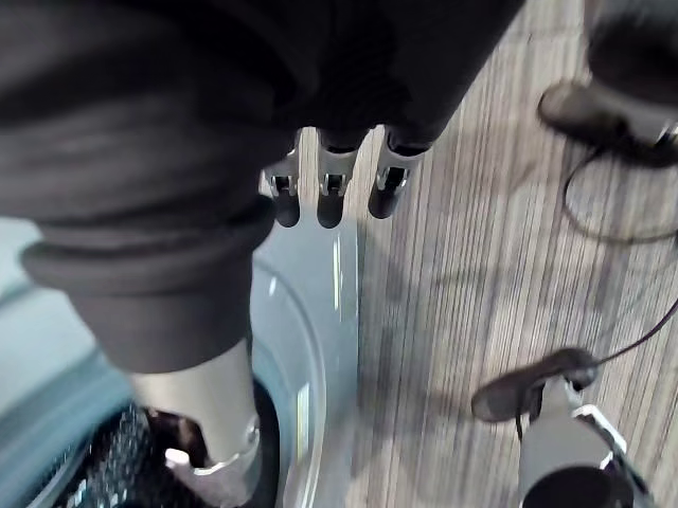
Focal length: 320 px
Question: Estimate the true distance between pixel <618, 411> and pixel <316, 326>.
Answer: approx. 462 mm

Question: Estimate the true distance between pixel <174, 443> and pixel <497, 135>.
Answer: approx. 568 mm

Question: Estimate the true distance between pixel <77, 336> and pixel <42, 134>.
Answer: approx. 139 mm

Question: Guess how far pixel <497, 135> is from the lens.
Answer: approx. 493 mm

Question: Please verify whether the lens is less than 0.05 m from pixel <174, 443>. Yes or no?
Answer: no

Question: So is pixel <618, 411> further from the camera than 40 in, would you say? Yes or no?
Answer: no

